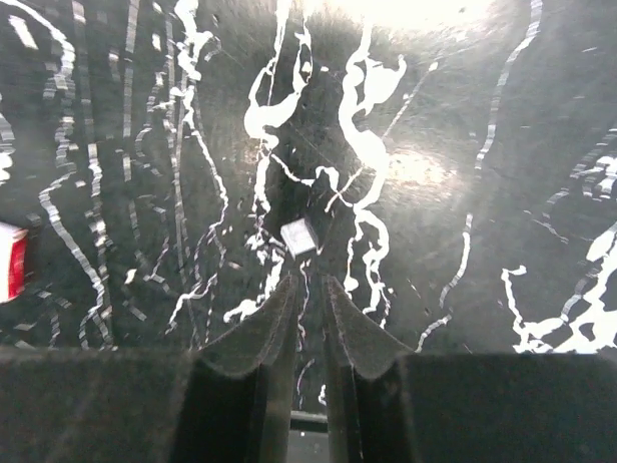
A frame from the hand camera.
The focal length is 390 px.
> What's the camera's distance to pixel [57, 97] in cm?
16.5 centimetres
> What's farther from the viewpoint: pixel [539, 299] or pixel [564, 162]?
Pixel [539, 299]
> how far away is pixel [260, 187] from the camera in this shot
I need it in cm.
18.2 centimetres
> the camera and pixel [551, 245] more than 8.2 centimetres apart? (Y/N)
Y
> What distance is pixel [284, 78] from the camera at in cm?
16.1 centimetres
